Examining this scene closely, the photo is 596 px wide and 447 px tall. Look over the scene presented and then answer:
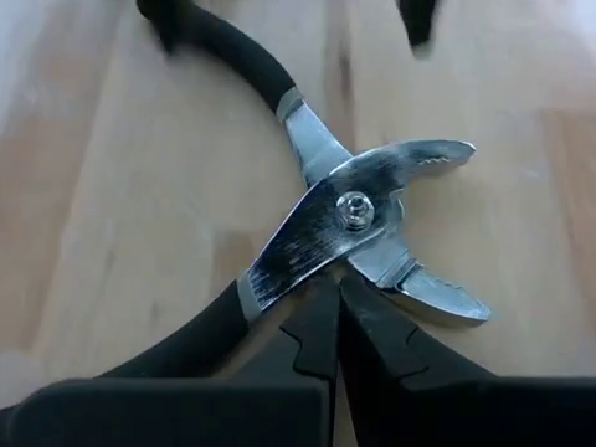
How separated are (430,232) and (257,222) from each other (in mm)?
47

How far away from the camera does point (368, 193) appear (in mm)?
108

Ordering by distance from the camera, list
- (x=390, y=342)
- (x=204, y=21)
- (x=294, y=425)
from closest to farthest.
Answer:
(x=294, y=425) → (x=390, y=342) → (x=204, y=21)

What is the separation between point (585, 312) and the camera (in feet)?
0.331

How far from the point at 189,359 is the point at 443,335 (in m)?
0.062

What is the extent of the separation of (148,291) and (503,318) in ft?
0.296

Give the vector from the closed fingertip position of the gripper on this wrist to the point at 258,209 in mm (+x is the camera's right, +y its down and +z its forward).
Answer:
(-22, -24, 5)

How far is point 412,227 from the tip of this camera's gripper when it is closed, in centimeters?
2.8

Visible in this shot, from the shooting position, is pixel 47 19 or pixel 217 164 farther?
pixel 47 19

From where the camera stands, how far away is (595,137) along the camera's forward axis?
123 millimetres

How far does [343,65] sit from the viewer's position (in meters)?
0.135

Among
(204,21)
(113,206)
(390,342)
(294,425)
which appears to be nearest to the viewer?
(294,425)

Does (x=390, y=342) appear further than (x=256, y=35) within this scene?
No

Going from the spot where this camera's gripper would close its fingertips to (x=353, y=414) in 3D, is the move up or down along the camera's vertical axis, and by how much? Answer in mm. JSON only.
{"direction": "down", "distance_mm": 21}

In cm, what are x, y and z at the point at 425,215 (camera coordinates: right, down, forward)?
(3.5, -0.2, 11.1)

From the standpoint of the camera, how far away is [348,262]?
10.4cm

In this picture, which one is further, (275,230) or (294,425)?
(275,230)

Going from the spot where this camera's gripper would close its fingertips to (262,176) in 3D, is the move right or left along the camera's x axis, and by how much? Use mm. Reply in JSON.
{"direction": "left", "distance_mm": 22}

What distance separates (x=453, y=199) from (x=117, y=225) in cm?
9.4

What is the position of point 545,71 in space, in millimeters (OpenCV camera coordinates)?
(83, -51, 134)

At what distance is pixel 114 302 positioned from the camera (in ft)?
0.334

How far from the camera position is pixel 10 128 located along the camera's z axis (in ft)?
0.404

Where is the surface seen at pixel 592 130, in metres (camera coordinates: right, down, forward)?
(0.092, -0.029, 0.124)

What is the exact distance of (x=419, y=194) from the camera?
0.114 metres

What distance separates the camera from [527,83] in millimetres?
131

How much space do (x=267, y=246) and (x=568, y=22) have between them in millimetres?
137

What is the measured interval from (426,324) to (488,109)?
2.84 inches
